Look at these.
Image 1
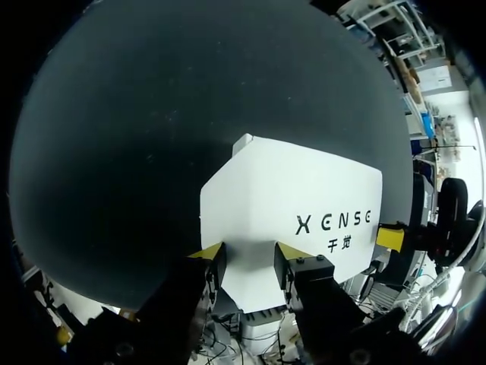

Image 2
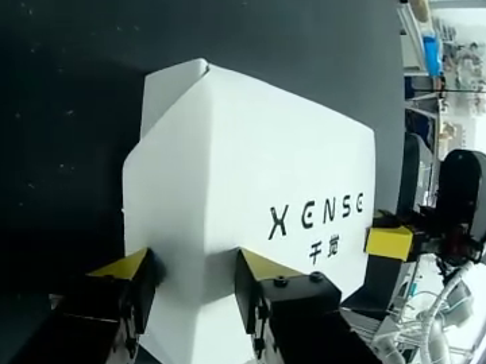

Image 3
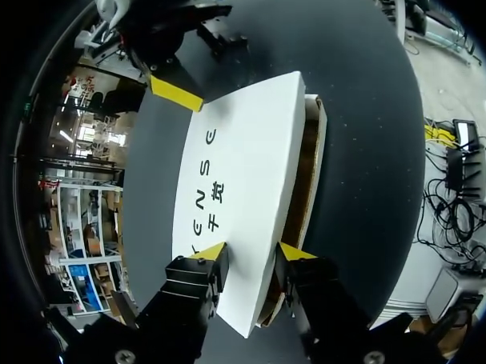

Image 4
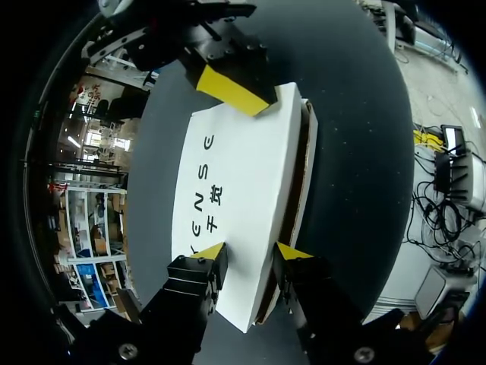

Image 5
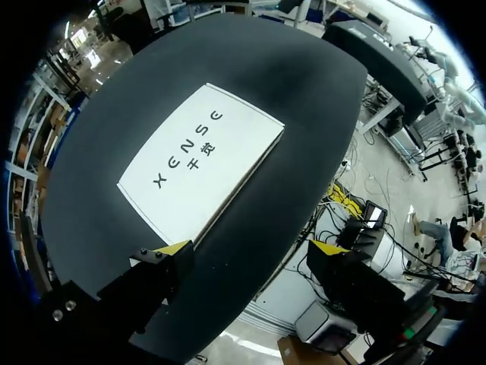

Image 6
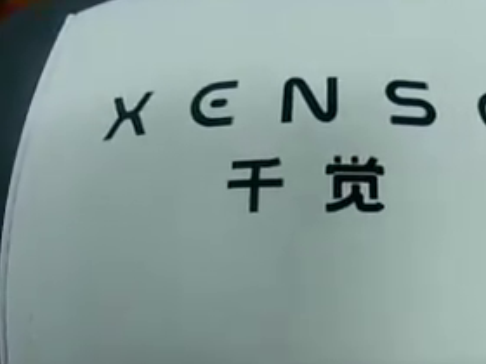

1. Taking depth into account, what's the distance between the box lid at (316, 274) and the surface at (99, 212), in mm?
approx 79 mm
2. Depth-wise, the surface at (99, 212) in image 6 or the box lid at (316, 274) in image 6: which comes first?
The box lid at (316, 274) in image 6, by the look of it.
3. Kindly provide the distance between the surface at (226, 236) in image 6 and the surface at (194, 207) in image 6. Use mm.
Somewhere around 15 mm.
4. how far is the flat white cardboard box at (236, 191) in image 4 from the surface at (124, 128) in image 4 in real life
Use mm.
That's roughly 4631 mm.
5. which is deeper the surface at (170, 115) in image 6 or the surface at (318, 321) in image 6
It's the surface at (170, 115) in image 6.
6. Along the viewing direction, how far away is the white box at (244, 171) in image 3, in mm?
Around 116 mm.
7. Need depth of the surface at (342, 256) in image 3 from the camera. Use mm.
Maybe 117 mm.
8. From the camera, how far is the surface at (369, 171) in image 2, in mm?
242 mm, roughly.
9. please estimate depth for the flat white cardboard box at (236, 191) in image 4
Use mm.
Somewhere near 117 mm.
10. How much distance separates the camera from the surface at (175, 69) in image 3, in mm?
Maybe 84 mm.
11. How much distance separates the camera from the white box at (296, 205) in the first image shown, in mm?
Its depth is about 121 mm.
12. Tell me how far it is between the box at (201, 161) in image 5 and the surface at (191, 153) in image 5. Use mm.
I get 17 mm.
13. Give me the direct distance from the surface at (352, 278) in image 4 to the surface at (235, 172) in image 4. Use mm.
The distance is about 143 mm.
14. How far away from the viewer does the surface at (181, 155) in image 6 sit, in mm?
Around 123 mm.
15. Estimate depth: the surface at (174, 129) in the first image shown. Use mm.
About 124 mm.
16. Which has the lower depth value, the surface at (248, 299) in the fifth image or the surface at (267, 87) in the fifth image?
Closer: the surface at (248, 299) in the fifth image
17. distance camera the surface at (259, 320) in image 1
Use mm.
I'd say 691 mm.
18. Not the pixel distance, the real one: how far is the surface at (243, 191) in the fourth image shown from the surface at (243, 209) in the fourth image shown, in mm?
Looks like 12 mm.
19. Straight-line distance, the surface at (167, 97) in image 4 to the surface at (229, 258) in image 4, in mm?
Looks like 440 mm.
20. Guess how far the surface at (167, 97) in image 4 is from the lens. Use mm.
Roughly 350 mm.
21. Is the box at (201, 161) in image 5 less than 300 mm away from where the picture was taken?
Yes.
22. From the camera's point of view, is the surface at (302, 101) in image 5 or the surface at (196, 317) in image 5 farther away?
Looks like the surface at (302, 101) in image 5.
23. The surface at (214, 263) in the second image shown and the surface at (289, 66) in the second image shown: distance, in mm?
Estimated: 157 mm.
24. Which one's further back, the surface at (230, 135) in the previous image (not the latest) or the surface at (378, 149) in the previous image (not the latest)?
The surface at (378, 149) in the previous image (not the latest), by depth.
